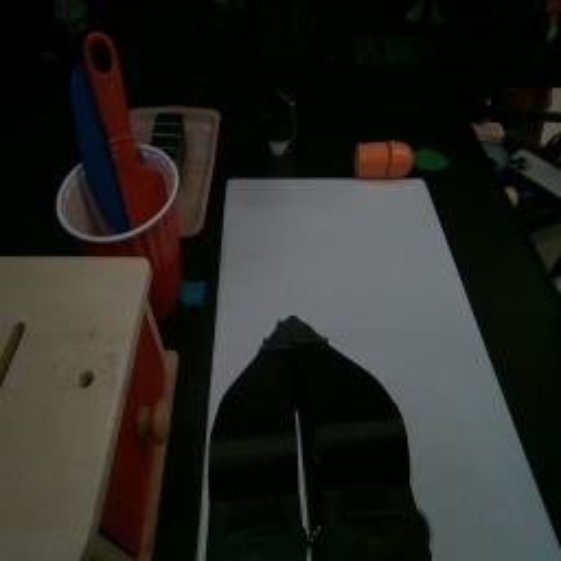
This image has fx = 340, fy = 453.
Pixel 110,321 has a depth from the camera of 22 cm.
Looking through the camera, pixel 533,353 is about 31 cm away.
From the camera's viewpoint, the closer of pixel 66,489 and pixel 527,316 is pixel 66,489.
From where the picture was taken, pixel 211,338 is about 32 cm away.
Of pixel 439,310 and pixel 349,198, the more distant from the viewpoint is pixel 349,198.
